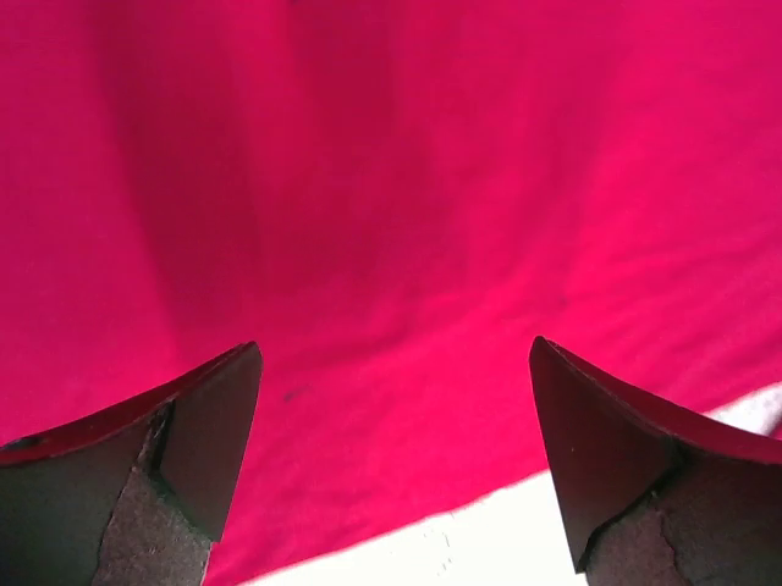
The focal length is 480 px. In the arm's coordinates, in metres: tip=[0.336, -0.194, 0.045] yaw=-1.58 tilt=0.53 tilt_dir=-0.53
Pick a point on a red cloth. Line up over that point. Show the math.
Red cloth: pixel (384, 189)
Where the gripper would land: (370, 313)
Gap right in the picture ≈ 0.006 m
Gap up in the picture ≈ 0.045 m
Picture right, in the arm's axes = (cos(yaw), sin(yaw)) = (cos(-1.58), sin(-1.58)) = (-0.009, -1.000)
Picture up, in the arm's axes = (-sin(yaw), cos(yaw)) = (1.000, -0.009)
Move = gap right · picture right + gap up · picture up = 0.006 · (-0.009, -1.000) + 0.045 · (1.000, -0.009) = (0.045, -0.006) m
Target = tip + move = (0.336, -0.194) + (0.045, -0.006) = (0.381, -0.200) m
Length of the move = √(0.045² + (-0.006)²) = 0.045 m
Lined up already (within 0.02 m)? 0.045 ≥ 0.02, so no
